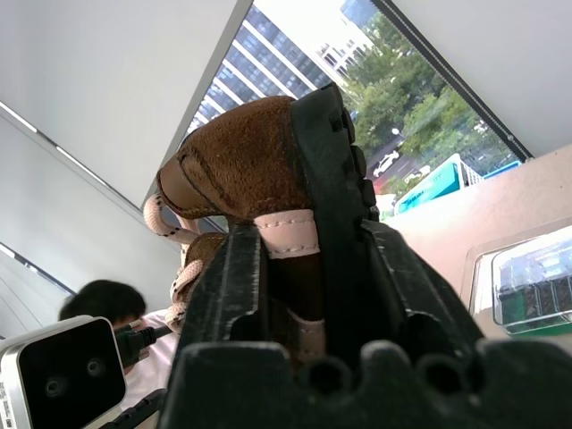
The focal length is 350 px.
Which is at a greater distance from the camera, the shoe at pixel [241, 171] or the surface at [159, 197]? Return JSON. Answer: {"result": "surface at [159, 197]"}
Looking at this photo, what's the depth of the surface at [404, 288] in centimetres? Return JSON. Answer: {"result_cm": 6.9}
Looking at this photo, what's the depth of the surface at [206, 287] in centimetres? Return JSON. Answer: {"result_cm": 7.2}
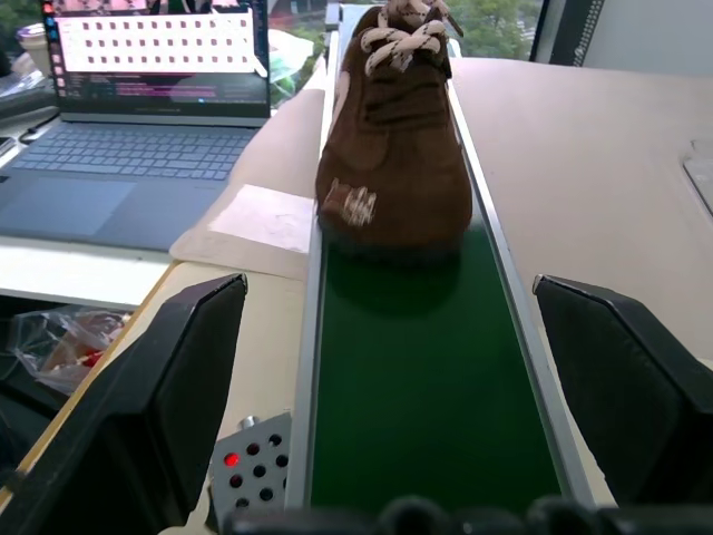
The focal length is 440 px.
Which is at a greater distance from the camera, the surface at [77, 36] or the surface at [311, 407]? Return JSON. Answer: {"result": "surface at [77, 36]"}
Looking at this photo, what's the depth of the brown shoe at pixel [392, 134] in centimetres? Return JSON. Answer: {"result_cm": 19.1}
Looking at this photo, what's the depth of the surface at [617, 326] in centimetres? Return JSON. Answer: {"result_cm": 7.4}
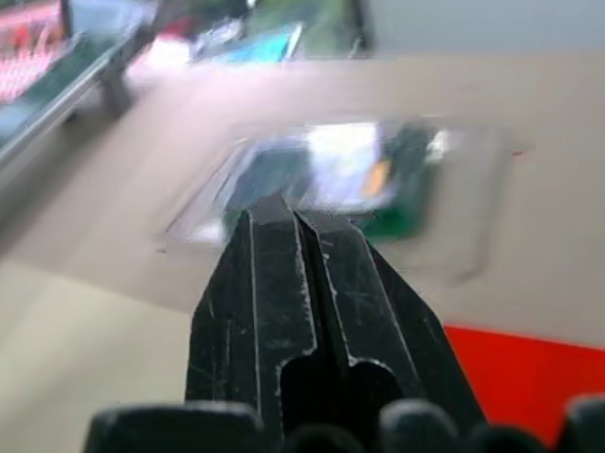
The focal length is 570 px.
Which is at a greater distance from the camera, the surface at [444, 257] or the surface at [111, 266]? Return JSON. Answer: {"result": "surface at [111, 266]"}
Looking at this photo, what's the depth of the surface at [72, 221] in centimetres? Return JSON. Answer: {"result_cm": 48.5}
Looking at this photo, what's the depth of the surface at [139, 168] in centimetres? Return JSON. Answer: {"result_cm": 53.8}
